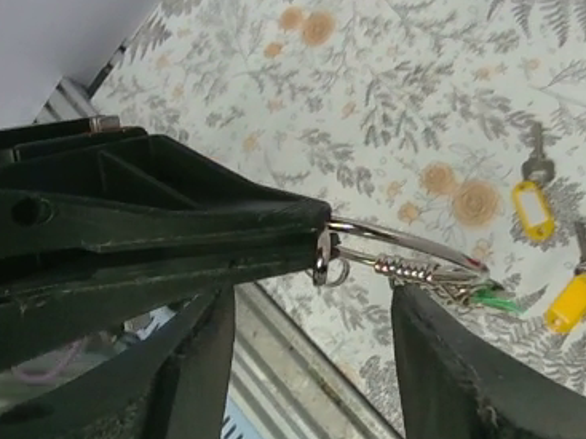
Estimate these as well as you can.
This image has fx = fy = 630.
Query: Can you see whether the surface at (152, 241) or the surface at (166, 428) is farther from the camera?
Result: the surface at (152, 241)
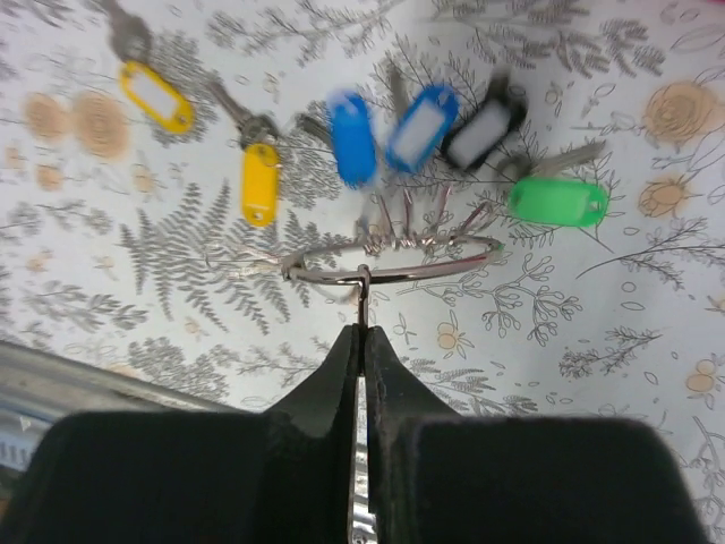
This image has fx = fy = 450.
Query: Can you see whether the surface at (117, 269) or the surface at (596, 248) is farther from the camera?
Result: the surface at (117, 269)
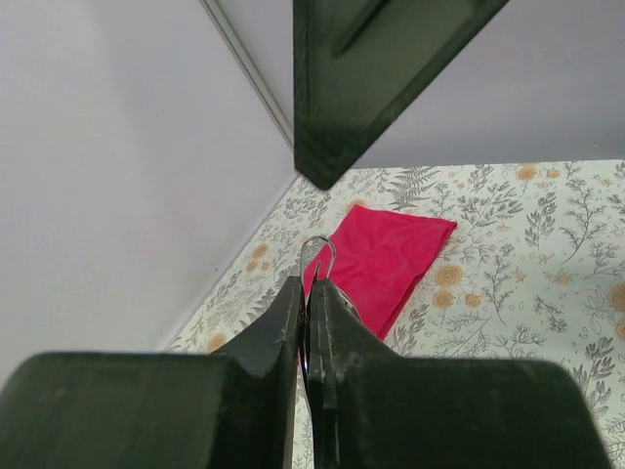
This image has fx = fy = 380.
Query: Can you see whether the surface at (105, 28) or the surface at (387, 454) is farther from the camera?
Result: the surface at (105, 28)
